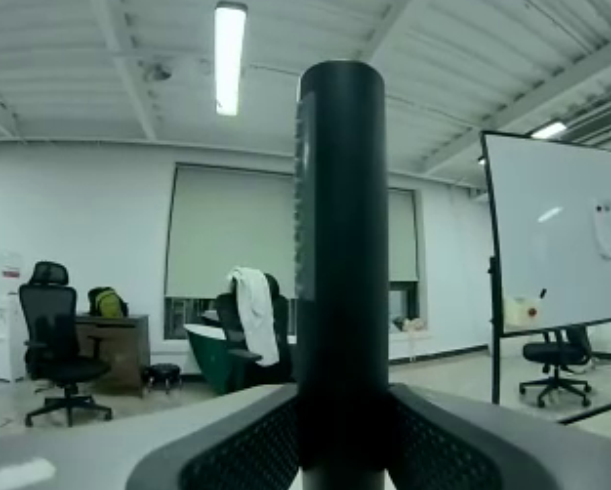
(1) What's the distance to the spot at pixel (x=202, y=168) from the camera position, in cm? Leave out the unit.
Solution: 361.3
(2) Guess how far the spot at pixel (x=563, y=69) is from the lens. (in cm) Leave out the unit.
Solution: 177.1
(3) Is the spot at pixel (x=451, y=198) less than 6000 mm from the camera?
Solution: Yes
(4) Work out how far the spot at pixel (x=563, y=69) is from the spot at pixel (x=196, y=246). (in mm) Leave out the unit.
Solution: 4207
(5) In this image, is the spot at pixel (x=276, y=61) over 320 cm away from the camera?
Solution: No
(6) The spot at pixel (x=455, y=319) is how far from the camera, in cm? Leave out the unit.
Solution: 389.2
